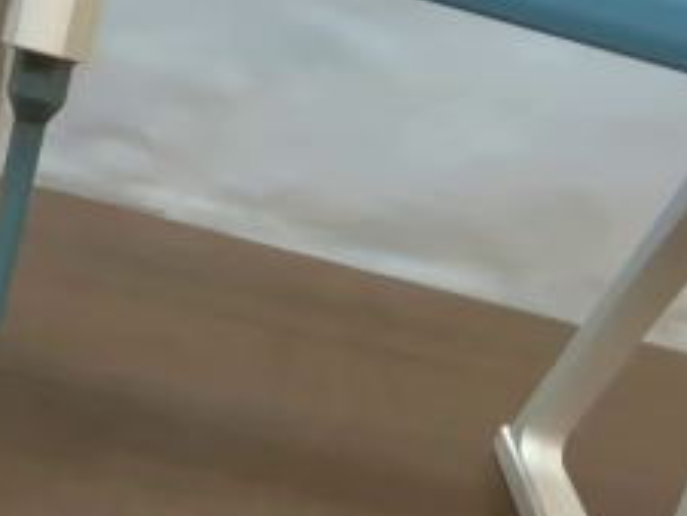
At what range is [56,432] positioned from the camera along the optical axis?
0.40m

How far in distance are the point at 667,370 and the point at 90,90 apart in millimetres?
395

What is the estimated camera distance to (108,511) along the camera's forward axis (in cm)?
36.6

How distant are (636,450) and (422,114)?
224mm

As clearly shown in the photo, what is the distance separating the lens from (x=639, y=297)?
1.438 ft

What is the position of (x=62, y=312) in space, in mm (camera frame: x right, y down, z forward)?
(-140, 27, 481)

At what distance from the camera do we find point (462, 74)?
0.61m

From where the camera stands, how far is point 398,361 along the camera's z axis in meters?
0.55

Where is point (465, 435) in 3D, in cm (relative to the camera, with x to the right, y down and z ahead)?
(5.8, 8.8, 50.8)

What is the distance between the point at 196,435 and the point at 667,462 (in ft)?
0.86

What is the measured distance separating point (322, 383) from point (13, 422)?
167 mm

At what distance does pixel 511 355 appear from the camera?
1.994ft

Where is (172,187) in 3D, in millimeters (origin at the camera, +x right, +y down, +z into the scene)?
(-107, -43, 615)

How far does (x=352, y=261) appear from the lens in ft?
2.13

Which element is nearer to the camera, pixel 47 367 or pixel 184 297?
pixel 47 367

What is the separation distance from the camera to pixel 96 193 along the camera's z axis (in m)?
0.61

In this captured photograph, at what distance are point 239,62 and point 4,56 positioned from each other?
24.6cm

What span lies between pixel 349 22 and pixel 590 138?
0.16 meters

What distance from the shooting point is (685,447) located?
1.892ft
